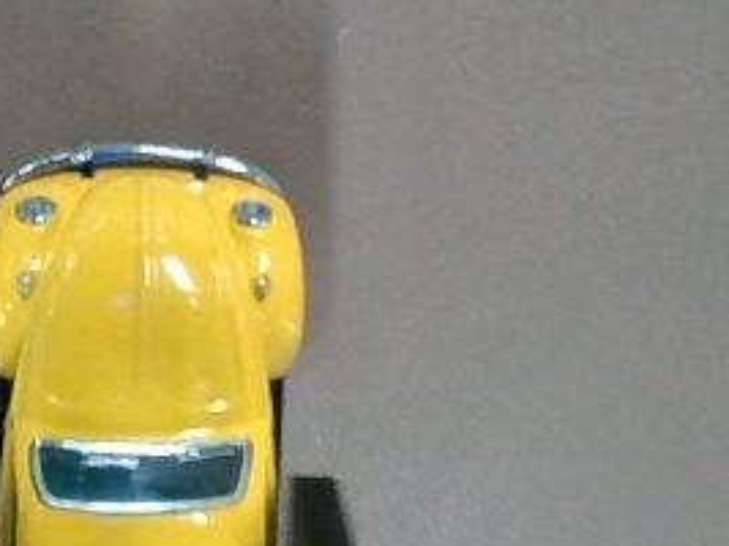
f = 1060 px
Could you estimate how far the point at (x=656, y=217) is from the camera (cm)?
18.7 cm
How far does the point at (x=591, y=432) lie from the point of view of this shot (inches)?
7.6 in
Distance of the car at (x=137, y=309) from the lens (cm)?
14.0 cm
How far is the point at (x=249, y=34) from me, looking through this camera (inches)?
6.4 in
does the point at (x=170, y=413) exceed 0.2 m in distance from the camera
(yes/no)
no
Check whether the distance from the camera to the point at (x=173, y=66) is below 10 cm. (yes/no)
no
